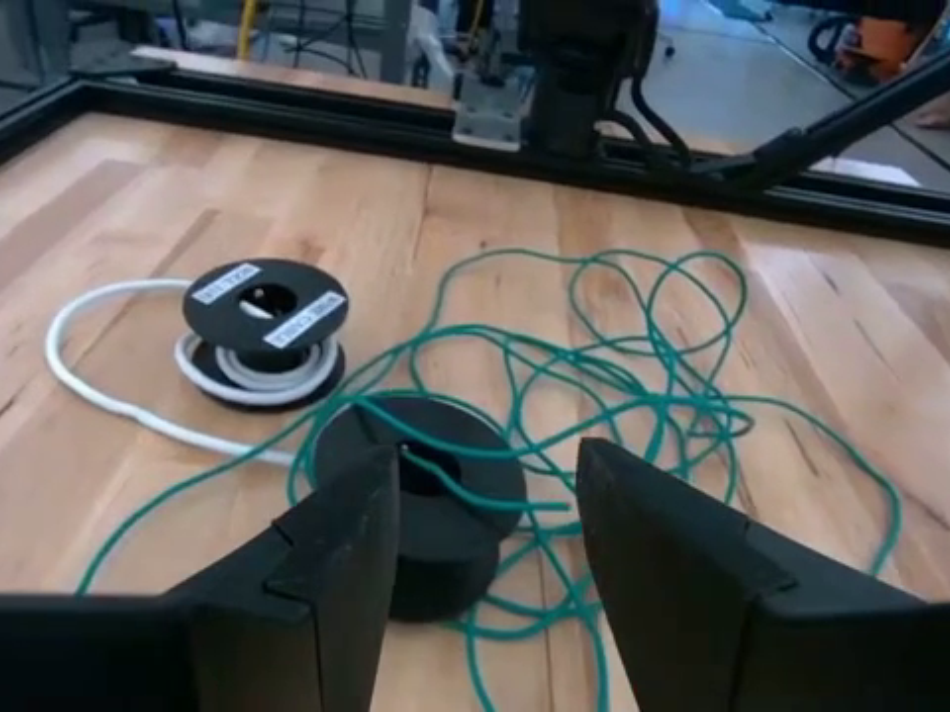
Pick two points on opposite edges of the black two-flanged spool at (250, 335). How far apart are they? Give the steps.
True span ~ 5.2 cm
Opposite edges: (196, 335), (331, 335)
Span in the image = 331 - 196 = 135 px
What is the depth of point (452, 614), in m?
0.197
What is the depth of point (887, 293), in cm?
41.7
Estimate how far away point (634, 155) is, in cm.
50.6
